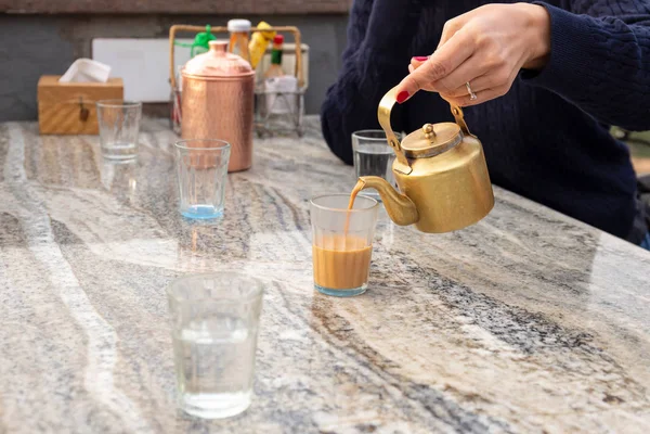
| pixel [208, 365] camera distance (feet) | 3.4 |
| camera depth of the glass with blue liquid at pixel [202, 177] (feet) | 5.0 |
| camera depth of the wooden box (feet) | 6.4 |
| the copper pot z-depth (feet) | 5.6 |
